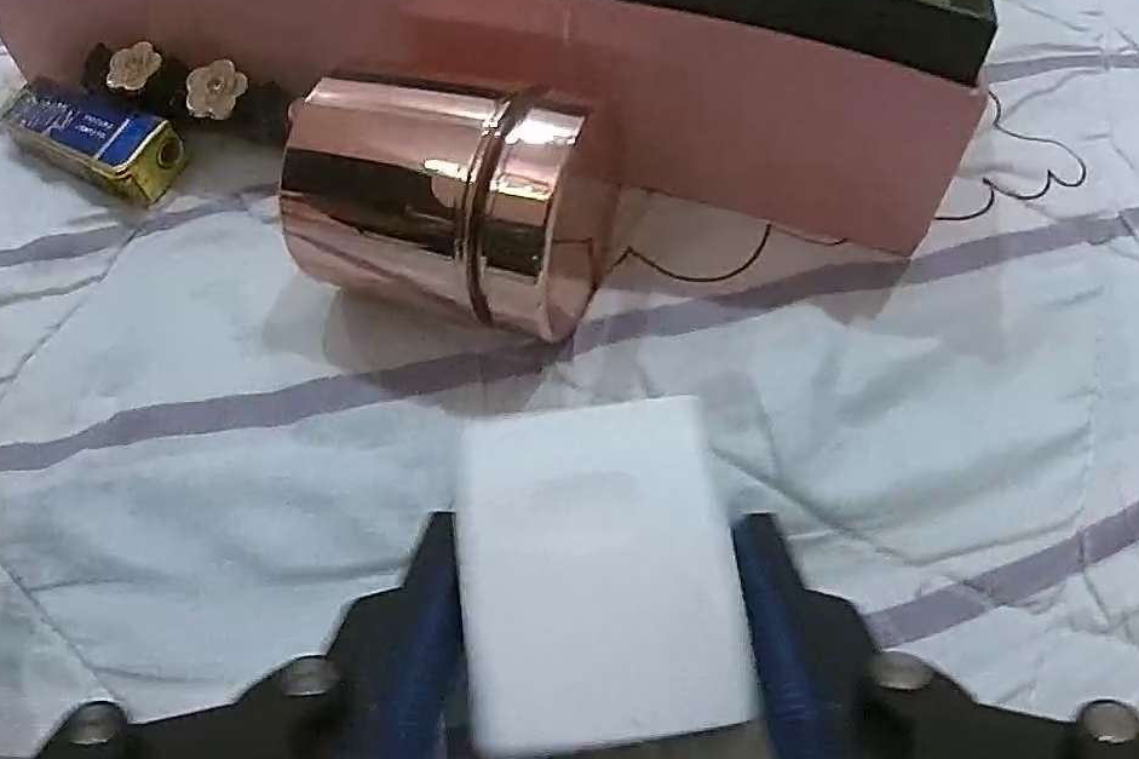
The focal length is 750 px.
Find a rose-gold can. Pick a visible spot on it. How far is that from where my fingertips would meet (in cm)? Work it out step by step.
Where the fingertips would meet: at (602, 554), depth ≈ 12.9 cm
Rose-gold can: at (466, 199), depth ≈ 11.3 cm
Ahead = object depth - fingertip depth = 11.3 - 12.9 = -1.6 cm
Right of the fingertips ≈ -2.1 cm
Down from the fingertips ≈ -6.0 cm
Distance = √(ahead² + right² + down²) = √((-1.6)² + (-2.1)² + (-6.0)²) = 6.6 cm
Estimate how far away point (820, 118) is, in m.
0.13
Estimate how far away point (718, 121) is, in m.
0.14
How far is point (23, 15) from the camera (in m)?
0.16
